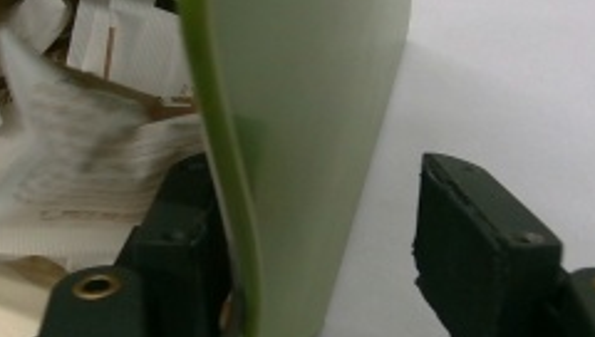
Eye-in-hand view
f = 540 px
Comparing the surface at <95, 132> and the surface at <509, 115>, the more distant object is the surface at <509, 115>.
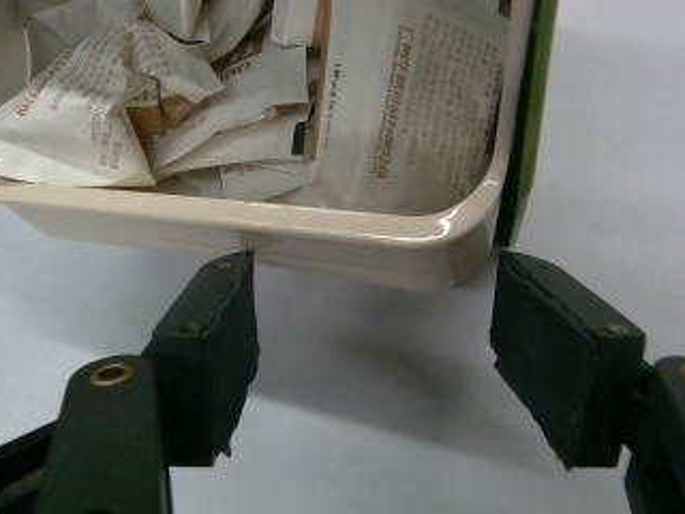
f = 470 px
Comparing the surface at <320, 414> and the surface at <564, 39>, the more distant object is the surface at <564, 39>.
